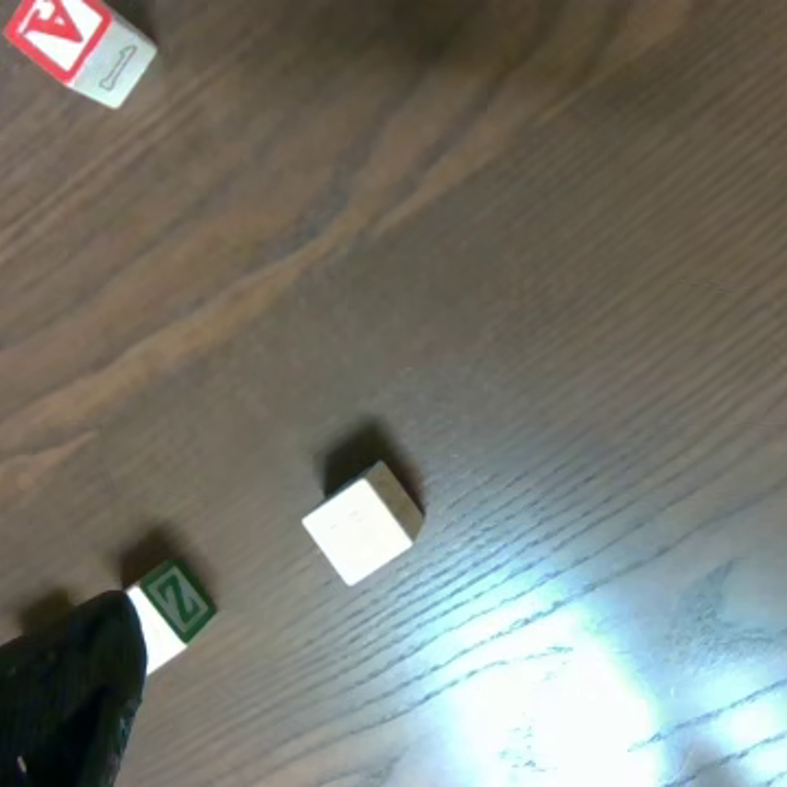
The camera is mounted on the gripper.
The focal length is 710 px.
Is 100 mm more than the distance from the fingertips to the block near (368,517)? No
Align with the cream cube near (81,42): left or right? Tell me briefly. Left.
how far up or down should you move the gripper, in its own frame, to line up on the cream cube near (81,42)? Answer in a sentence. Shift 80 mm up.
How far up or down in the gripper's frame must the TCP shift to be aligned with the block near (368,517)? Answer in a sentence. Move the gripper 75 mm down.
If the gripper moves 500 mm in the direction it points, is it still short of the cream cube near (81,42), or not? No
